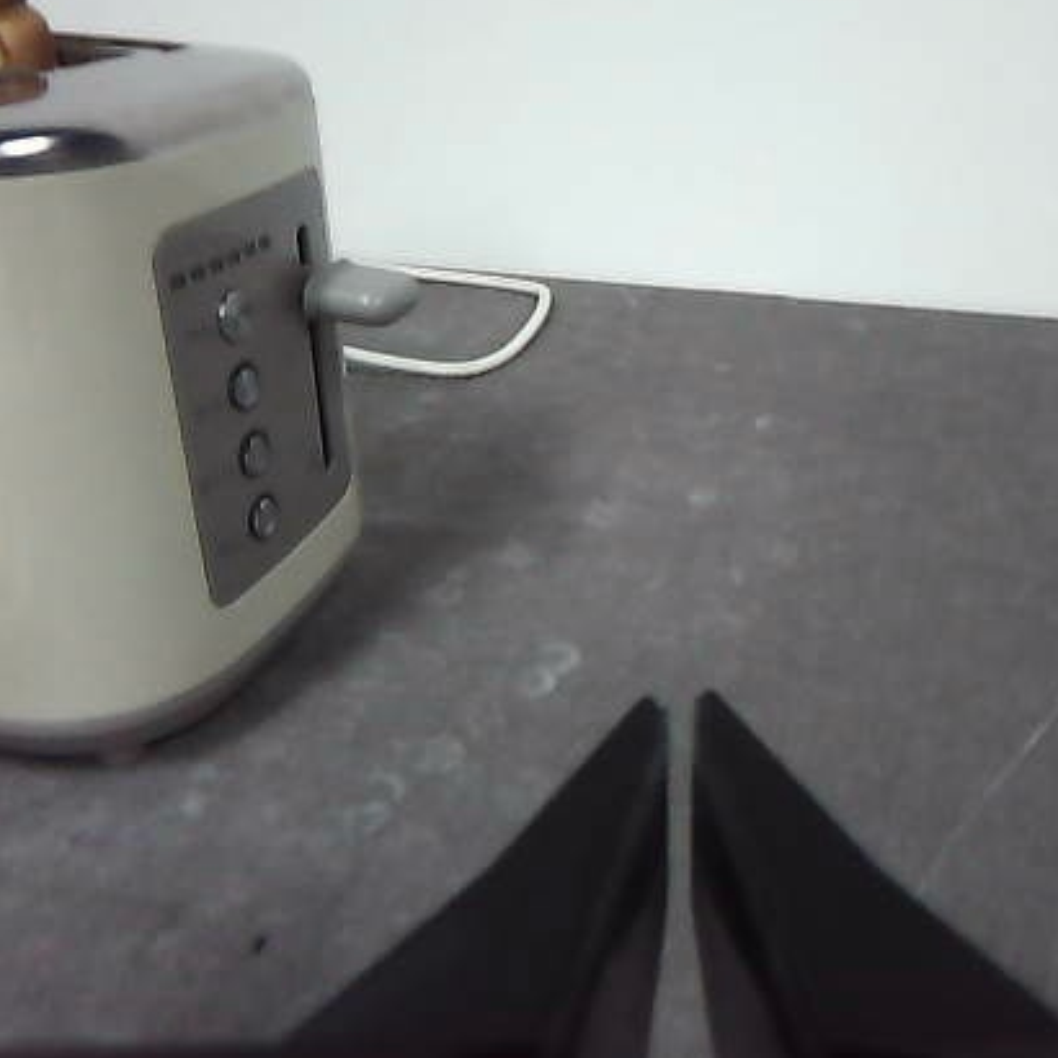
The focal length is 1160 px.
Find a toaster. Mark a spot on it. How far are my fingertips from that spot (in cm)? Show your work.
Where the fingertips would meet: at (682, 729), depth ~ 12.3 cm
Toaster: at (94, 460), depth ~ 28.6 cm
Forward = object depth - fingertip depth = 28.6 - 12.3 = 16.3 cm
Right of the fingertips ~ -14.3 cm
Down from the fingertips ~ -2.7 cm
Distance = sqrt(forward**2 + right**2 + down**2) = sqrt(16.3**2 + (-14.3)**2 + (-2.7)**2) = 21.9 cm
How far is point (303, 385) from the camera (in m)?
0.349
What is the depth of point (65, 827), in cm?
31.1
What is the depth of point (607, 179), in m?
0.720
